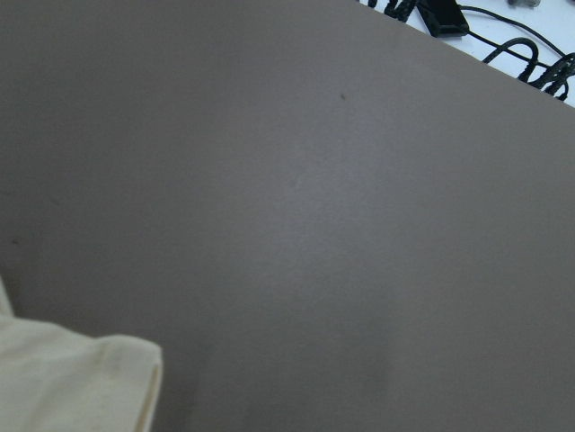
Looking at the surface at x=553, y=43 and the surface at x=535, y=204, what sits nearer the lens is the surface at x=535, y=204.
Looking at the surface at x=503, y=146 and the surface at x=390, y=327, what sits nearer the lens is the surface at x=390, y=327.
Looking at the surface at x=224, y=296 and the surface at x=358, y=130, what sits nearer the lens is the surface at x=224, y=296.
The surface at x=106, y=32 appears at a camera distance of 210 millimetres.
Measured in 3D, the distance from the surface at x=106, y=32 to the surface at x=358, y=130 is 142 millimetres.
